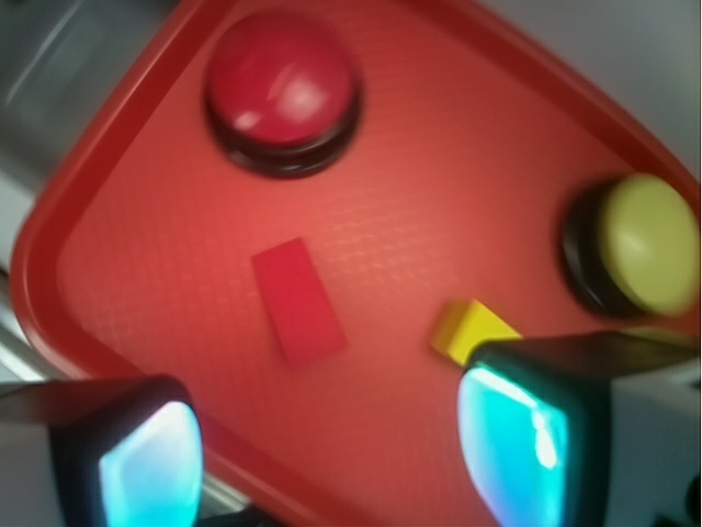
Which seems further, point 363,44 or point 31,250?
point 363,44

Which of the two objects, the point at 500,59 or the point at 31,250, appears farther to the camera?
the point at 500,59

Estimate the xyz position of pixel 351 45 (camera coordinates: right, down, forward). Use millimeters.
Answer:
(11, -137, 217)

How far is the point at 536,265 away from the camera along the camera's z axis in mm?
215

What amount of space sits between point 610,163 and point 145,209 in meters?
0.291

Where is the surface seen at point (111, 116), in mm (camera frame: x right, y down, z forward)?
(-120, -82, 187)

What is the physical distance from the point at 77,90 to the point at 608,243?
1.035 feet

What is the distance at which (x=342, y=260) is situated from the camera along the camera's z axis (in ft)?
0.680

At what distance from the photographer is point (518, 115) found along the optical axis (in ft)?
0.726

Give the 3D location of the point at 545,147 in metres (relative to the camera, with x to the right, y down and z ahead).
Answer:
(0.134, -0.076, 0.221)

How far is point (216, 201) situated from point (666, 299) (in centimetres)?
25.5

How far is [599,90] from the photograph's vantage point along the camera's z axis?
21.4 centimetres

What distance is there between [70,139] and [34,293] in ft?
0.301

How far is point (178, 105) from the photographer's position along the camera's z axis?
206 millimetres

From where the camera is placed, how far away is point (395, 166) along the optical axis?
0.701ft

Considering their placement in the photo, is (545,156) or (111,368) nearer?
(111,368)

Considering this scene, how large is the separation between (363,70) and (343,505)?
0.252m

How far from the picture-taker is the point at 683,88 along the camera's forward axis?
0.232 metres

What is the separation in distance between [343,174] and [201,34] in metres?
0.118

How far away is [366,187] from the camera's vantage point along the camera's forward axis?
21.1 cm

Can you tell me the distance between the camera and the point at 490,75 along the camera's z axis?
22.2 cm
